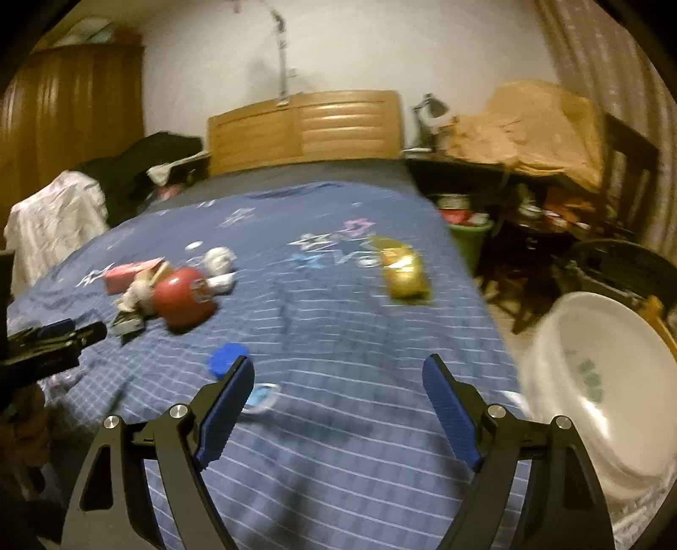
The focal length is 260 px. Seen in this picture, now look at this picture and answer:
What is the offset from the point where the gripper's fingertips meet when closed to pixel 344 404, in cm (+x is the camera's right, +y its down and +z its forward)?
(0.3, 4.3, 3.8)

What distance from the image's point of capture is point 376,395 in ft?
0.56

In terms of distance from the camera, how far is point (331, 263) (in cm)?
36.0

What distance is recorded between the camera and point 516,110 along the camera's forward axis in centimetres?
98.6

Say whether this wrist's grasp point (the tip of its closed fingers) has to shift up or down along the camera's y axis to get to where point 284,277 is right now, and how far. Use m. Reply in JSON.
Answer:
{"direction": "up", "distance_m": 0.051}

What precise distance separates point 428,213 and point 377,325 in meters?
0.46

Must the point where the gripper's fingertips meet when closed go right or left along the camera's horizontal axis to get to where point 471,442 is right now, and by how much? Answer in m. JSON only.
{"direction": "right", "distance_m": 0.040}

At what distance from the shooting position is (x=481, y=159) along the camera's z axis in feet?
3.41

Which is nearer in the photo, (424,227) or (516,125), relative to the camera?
(424,227)

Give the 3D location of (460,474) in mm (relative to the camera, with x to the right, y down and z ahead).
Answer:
(73, 112, 113)

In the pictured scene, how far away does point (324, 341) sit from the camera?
0.23m

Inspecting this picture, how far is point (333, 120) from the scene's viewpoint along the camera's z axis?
1.55 m

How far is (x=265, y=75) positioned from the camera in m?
1.43

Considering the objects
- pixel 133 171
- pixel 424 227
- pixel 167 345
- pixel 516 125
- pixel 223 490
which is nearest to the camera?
pixel 223 490

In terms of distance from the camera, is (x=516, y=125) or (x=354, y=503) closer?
(x=354, y=503)

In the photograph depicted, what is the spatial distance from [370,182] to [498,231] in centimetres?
64.2

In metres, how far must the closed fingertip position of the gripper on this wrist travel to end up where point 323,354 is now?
0.08

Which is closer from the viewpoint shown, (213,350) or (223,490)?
(223,490)

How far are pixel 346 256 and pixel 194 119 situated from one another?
7.490 ft

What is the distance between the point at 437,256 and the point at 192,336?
34.5 cm

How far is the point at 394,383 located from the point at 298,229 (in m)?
0.40

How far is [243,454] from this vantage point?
0.13 metres

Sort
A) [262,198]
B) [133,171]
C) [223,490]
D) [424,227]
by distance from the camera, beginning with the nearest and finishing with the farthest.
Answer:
[223,490]
[424,227]
[262,198]
[133,171]

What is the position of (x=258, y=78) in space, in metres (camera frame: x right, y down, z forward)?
(-0.616, -1.617, 1.440)

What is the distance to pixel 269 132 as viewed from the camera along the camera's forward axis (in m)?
1.64

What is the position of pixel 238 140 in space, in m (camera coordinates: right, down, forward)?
(-0.787, -1.158, 1.692)

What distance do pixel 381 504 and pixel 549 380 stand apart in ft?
0.52
